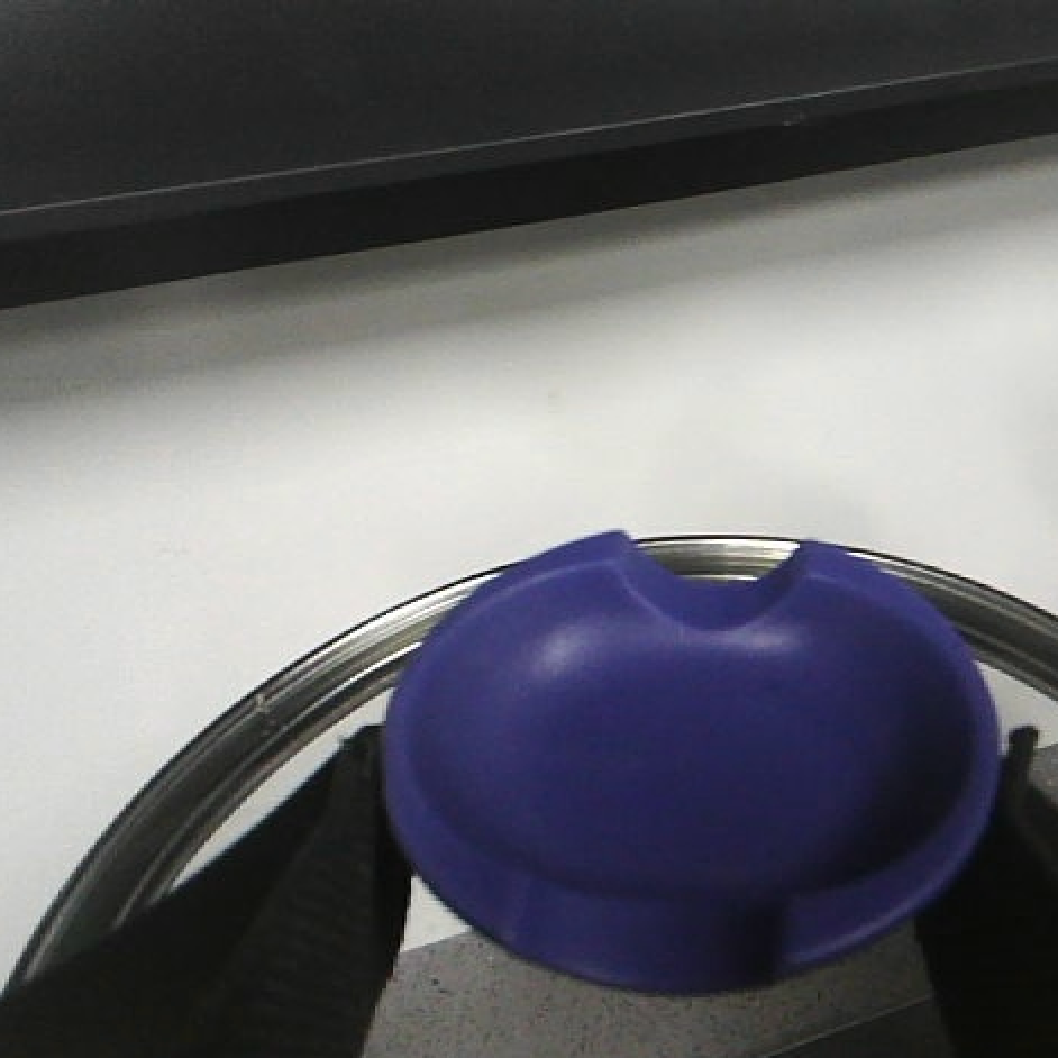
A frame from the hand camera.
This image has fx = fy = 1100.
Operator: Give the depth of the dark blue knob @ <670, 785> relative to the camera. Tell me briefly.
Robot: The dark blue knob @ <670, 785> is at a depth of 10 cm.
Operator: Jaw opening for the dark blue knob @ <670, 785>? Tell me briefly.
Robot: The true width of the dark blue knob @ <670, 785> is 5 cm.
